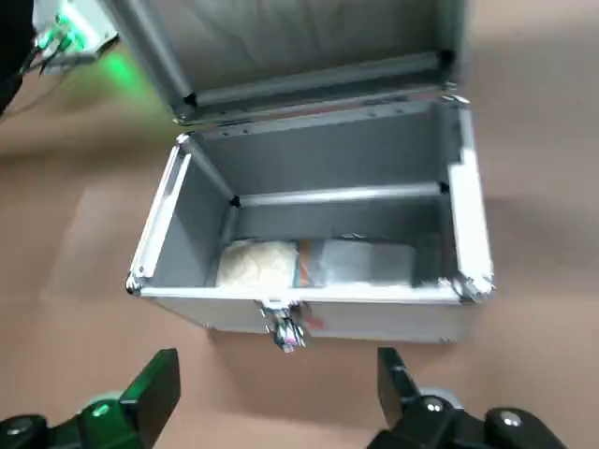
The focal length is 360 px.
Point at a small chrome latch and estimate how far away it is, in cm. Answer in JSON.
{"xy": [284, 315], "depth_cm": 23.3}
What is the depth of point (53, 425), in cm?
36.5
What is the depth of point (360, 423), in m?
0.287
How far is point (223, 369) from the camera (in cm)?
34.2
